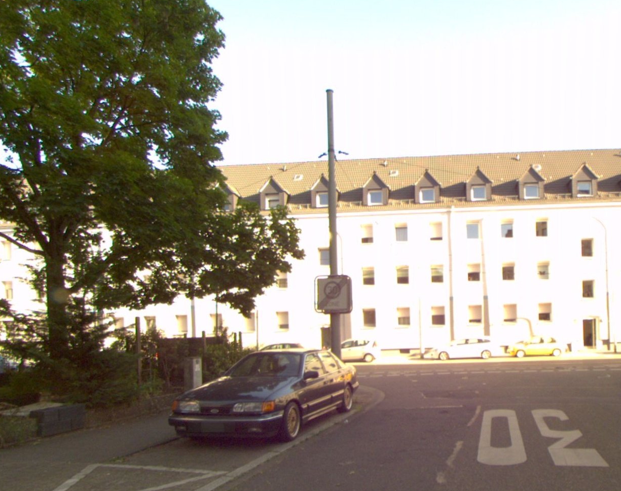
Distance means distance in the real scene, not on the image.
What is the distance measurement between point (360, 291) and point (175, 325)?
46.6 feet

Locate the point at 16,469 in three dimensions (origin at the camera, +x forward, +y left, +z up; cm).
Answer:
(684, 378, -301)

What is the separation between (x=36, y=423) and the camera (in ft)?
26.3

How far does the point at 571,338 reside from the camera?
2905cm

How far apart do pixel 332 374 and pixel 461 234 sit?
1022 inches

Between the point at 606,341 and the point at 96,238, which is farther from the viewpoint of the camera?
the point at 606,341

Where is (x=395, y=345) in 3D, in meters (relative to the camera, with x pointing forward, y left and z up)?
(32.59, -6.24, -7.09)

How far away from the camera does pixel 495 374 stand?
55.0ft

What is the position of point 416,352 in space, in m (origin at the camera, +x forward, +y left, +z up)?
(32.19, -7.71, -7.55)

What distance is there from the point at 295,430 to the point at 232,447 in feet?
3.49

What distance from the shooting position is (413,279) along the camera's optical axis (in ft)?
109

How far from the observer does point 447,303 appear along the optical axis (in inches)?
1262

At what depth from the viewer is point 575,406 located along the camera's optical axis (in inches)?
339

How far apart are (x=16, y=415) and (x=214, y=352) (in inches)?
171

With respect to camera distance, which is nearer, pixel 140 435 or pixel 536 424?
pixel 536 424

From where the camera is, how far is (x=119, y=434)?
8.79m

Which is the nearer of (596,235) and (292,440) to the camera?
(292,440)

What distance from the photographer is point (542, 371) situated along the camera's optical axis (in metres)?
16.9

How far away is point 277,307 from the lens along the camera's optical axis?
35601 millimetres

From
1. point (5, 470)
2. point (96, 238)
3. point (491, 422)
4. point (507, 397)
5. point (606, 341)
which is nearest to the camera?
point (5, 470)

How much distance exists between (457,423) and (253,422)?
3741 millimetres

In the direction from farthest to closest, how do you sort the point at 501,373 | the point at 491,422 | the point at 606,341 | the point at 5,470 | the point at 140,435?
the point at 606,341 → the point at 501,373 → the point at 140,435 → the point at 491,422 → the point at 5,470

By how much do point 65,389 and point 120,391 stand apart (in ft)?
2.67
